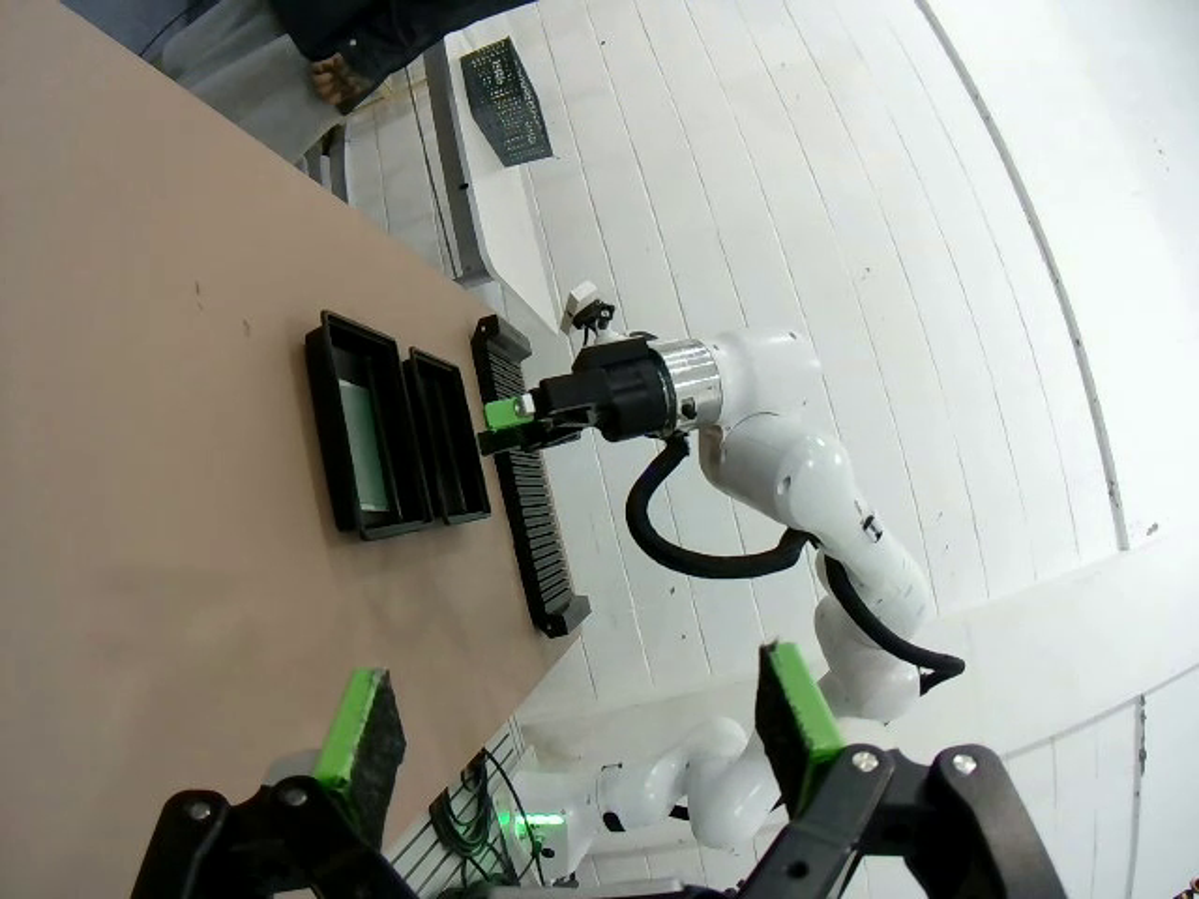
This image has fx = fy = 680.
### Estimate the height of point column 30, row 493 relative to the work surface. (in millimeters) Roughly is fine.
0mm

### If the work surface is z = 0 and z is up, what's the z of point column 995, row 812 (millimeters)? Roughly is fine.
322mm

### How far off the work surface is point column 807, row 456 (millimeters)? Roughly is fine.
374mm

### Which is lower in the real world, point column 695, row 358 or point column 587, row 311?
point column 587, row 311

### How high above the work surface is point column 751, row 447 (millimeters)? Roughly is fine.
330mm

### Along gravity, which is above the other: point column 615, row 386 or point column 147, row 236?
point column 615, row 386

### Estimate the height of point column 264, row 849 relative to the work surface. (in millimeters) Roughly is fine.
211mm

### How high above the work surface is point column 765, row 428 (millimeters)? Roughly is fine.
347mm

